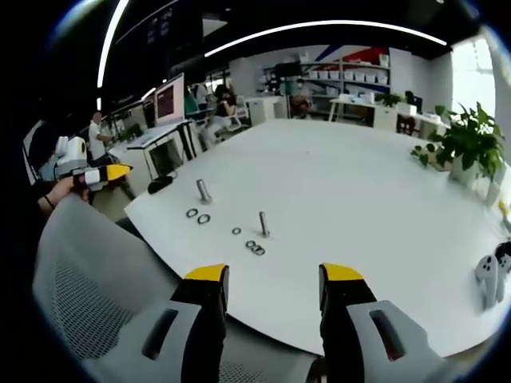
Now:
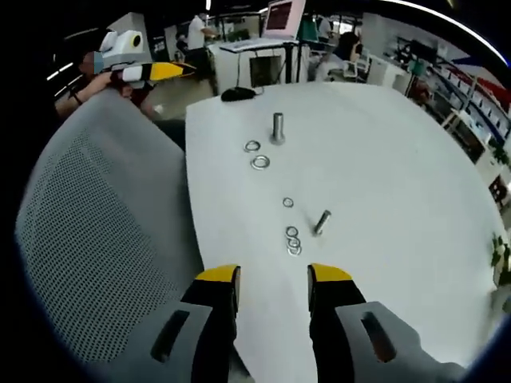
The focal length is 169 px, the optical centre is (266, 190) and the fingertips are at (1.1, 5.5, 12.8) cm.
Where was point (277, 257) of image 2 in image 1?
[249, 262]
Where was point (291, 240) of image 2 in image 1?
[254, 248]
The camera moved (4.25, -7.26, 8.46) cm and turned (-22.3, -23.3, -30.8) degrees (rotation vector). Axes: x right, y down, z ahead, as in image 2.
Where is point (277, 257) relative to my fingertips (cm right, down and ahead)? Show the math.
In image 1: (249, 262)
Lens distortion: small
With the camera's turn undone = (249, 262) rotated by (22.3, 23.3, 30.8) degrees = (300, 195)
Disparity in y = 195 - 257 = -62 px
Pixels from centre = 195 - 190 = 5 px
Depth = (focal length * move down - pixels from centre * move ahead) / disparity = (169 * (-7.26) - 5 * 8.46) / (-62) = (-1226.94 - 42.3) / (-62) = -1269.24 / (-62) = 20.5 cm
Right of the camera: about 1.4 cm
Down from the camera: about 8.6 cm
Offset = (right, down, depth) - fingertips = (1.4, 8.6, 20.5) - (1.1, 5.5, 12.8) = (0.3, 3.1, 7.7) cm
Between the fingers? no
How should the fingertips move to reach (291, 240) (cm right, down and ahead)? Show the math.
In image 1: (254, 248)
Lens distortion: small
With the camera's turn undone = (254, 248) rotated by (22.3, 23.3, 30.8) degrees = (311, 187)
Disparity in y = 187 - 240 = -53 px
Pixels from centre = 187 - 190 = -3 px
Depth = (focal length * move down - pixels from centre * move ahead) / disparity = (169 * (-7.26) - (-3) * 8.46) / (-53) = (-1226.94 - (-25.38)) / (-53) = -1201.56 / (-53) = 22.7 cm
Right of the camera: about 3.5 cm
Down from the camera: about 6.9 cm
Offset = (right, down, depth) - fingertips = (3.5, 6.9, 22.7) - (1.1, 5.5, 12.8) = (2.4, 1.4, 9.9) cm
Between the fingers? no
